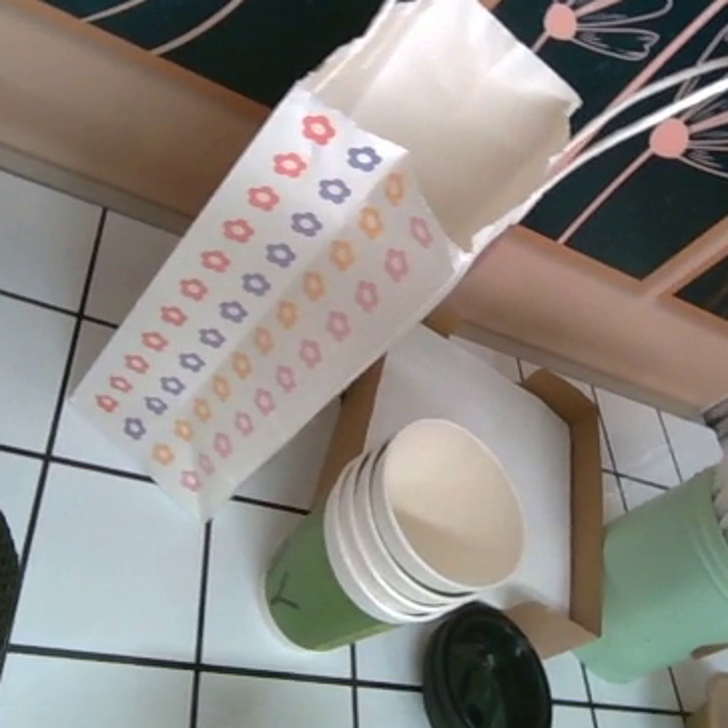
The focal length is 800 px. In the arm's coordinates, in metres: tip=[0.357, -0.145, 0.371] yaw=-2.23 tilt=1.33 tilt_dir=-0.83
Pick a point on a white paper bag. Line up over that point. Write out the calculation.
White paper bag: at (331, 273)
Where the gripper would land: below the picture
Gap right in the picture ≈ 0.074 m
Gap up in the picture ≈ 0.217 m
Picture right, in the arm's axes = (cos(yaw), sin(yaw)) = (cos(-2.23), sin(-2.23)) = (-0.612, -0.790)
Picture up, in the arm's axes = (-sin(yaw), cos(yaw)) = (0.790, -0.612)
Move = gap right × picture right + gap up × picture up = 0.074 × (-0.612, -0.790) + 0.217 × (0.790, -0.612) = (0.126, -0.191) m
Target = tip + move = (0.357, -0.145) + (0.126, -0.191) = (0.483, -0.336) m
Length of the move = √(0.126² + (-0.191)²) = 0.229 m
Lined up before moving (within 0.02 m)? 0.229 ≥ 0.02, so no
